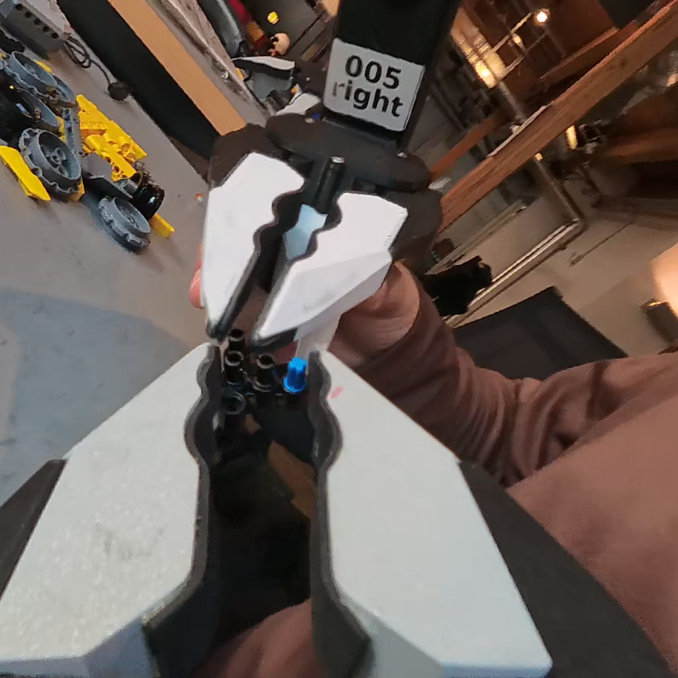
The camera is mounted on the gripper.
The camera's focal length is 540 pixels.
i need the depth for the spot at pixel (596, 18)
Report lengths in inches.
The camera is 220.0 inches from the spot at pixel (596, 18).

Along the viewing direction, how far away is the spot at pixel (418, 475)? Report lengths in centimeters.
Depth: 9.1 centimeters.

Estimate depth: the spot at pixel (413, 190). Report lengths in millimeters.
Roughly 233 millimeters.

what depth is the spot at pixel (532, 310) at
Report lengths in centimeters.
Approximately 144.4 centimeters.

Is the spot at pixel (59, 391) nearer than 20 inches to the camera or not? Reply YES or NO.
YES

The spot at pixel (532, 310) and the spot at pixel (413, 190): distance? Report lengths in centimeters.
They're about 128.6 centimeters apart.

